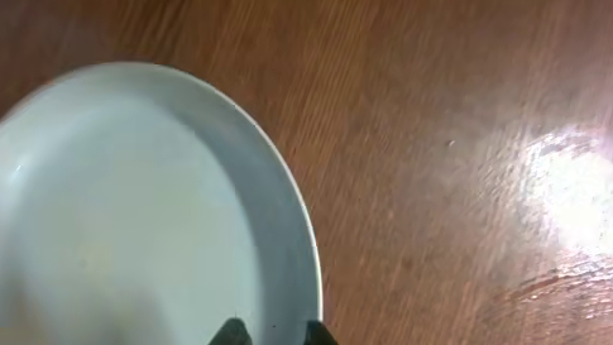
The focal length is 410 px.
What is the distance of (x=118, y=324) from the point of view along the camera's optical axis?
0.198 m

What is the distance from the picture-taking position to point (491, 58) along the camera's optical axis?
22.9cm

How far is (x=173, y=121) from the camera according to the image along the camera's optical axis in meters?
0.218

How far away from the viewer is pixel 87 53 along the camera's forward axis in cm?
22.6

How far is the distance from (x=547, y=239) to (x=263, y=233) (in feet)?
0.474

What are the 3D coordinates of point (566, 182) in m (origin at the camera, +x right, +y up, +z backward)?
(0.133, -0.005, -0.221)

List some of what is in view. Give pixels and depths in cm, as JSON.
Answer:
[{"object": "clean plate", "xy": [99, 254], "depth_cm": 20.6}]

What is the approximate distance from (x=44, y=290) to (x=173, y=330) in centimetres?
7.3

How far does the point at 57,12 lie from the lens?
0.754ft

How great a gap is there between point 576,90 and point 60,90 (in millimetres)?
273

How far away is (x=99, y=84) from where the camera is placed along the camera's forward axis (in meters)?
0.213

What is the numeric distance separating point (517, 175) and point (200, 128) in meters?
0.168

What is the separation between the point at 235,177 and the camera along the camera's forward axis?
0.702 feet

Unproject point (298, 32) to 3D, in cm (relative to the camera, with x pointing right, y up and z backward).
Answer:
(-0.5, 7.8, -23.1)

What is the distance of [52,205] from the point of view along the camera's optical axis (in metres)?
0.209
